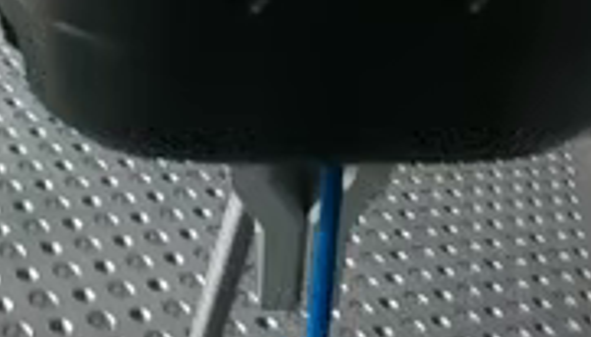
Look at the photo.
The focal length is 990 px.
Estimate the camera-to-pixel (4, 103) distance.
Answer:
It's 43.1 cm away.
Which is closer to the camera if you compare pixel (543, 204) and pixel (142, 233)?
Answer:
Pixel (142, 233) is nearer the lens.
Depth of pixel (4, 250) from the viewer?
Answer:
Depth: 33.3 cm.
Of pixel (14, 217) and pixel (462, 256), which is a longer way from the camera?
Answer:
Pixel (462, 256), it's more distant.
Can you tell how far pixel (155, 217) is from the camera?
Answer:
About 37.8 cm.
